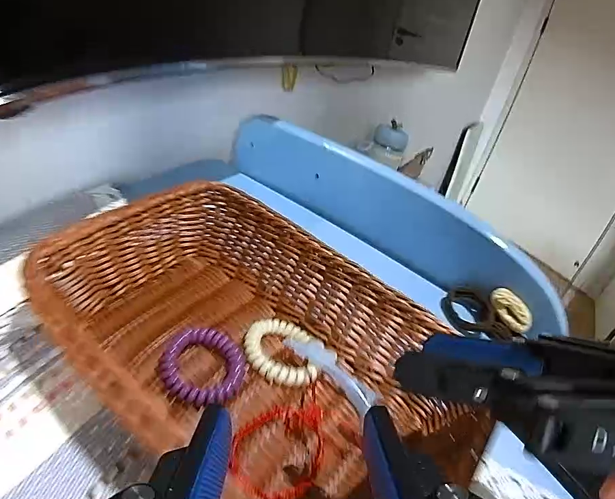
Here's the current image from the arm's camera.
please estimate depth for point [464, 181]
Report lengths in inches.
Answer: Approximately 87.0 in
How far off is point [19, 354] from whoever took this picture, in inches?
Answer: Approximately 9.2 in
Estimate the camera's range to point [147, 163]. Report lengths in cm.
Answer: Approximately 43.0 cm
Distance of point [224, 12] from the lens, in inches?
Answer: Approximately 11.2 in
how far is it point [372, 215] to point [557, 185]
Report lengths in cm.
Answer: Approximately 210.7 cm
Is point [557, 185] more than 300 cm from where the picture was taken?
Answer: No
